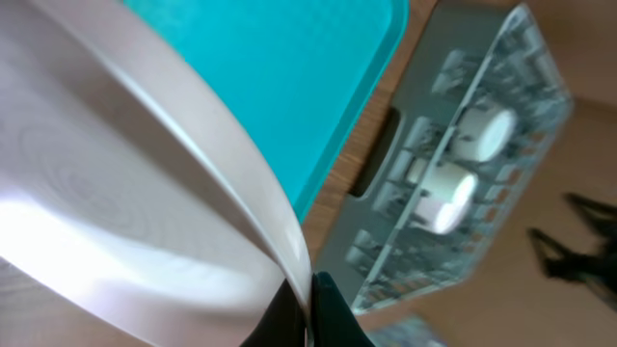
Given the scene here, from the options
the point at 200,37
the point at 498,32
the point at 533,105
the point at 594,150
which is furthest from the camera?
the point at 594,150

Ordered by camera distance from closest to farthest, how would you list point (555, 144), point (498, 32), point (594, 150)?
1. point (498, 32)
2. point (594, 150)
3. point (555, 144)

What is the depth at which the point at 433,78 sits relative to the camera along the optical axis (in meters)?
0.42

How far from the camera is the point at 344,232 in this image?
1.631 ft

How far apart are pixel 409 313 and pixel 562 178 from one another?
520mm

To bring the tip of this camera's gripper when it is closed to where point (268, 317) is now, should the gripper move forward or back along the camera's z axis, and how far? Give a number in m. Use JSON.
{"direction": "back", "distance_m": 0.031}

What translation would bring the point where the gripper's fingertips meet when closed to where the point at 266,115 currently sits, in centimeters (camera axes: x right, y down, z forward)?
(-4.7, -9.8, 24.5)

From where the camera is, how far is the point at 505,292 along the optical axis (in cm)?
76.9

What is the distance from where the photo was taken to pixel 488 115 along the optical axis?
48.2 cm

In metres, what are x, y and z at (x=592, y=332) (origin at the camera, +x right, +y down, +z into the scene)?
(0.601, 0.336, 0.663)

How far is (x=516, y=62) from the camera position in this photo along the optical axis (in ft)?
1.53

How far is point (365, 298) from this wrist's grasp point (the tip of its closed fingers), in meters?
0.43

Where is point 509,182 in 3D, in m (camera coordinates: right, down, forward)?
(0.420, 0.017, 0.656)

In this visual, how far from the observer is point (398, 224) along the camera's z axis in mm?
440

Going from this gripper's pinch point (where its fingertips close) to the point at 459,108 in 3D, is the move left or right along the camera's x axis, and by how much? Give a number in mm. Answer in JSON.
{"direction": "right", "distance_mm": 192}

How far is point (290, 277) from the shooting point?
0.07 m

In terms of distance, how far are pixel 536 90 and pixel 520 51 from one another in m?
0.14

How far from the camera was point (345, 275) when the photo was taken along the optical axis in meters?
0.49

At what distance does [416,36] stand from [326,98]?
0.17 metres

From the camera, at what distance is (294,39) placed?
0.32 metres

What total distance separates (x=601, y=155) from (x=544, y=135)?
196 mm

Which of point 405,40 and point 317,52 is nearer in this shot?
point 317,52

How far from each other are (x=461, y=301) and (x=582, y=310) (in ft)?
0.82

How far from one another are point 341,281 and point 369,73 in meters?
0.31

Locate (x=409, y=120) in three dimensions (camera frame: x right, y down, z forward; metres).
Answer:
(0.141, -0.078, 0.445)

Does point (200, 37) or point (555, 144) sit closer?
point (200, 37)

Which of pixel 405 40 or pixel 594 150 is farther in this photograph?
pixel 594 150
